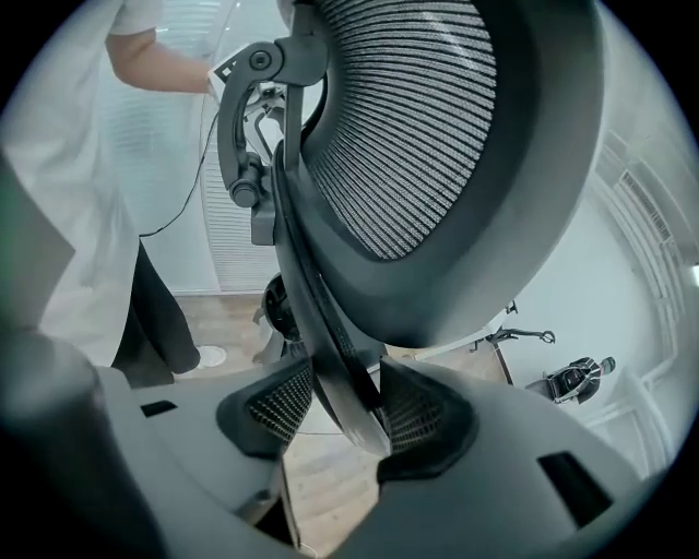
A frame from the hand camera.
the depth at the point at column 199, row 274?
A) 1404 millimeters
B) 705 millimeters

B

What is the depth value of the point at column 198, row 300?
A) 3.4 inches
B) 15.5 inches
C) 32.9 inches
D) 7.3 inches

C

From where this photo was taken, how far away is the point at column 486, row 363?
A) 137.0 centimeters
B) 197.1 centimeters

B

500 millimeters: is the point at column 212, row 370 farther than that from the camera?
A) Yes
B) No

A

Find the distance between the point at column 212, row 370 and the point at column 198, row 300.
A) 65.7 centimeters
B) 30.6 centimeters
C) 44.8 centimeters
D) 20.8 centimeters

C

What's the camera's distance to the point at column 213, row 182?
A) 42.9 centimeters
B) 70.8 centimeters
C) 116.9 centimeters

A

